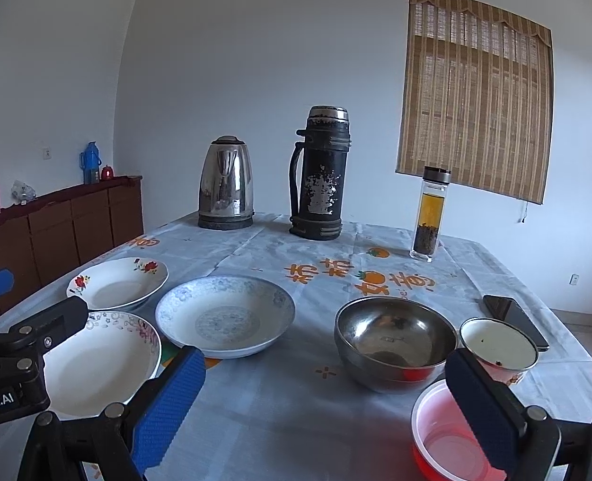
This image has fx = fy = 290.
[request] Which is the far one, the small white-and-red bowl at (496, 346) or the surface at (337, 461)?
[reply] The small white-and-red bowl at (496, 346).
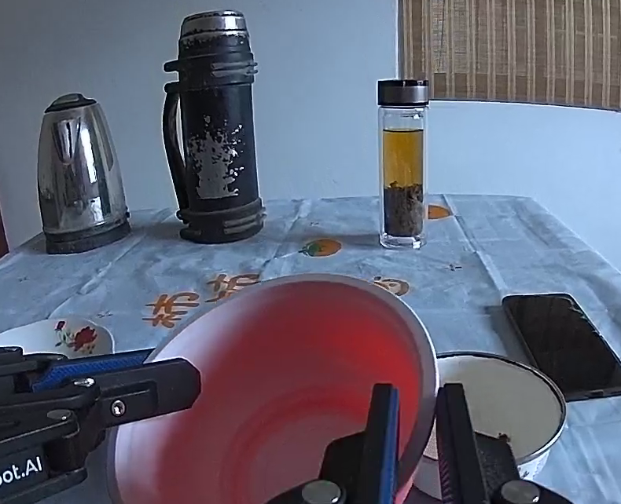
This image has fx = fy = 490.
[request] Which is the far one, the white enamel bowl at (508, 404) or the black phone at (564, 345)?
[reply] The black phone.
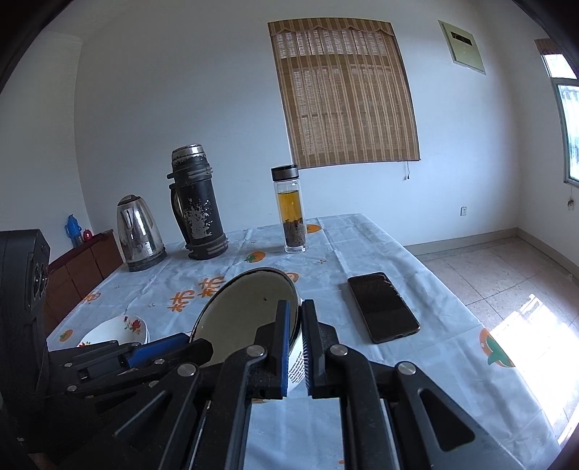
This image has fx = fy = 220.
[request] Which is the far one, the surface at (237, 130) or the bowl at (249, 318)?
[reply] The surface at (237, 130).
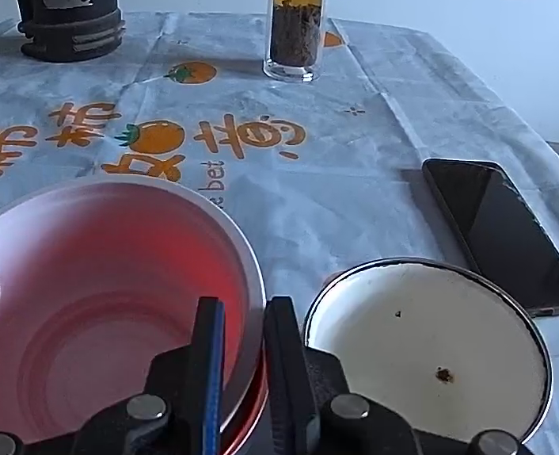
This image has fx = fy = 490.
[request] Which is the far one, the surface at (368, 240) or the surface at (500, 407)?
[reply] The surface at (368, 240).
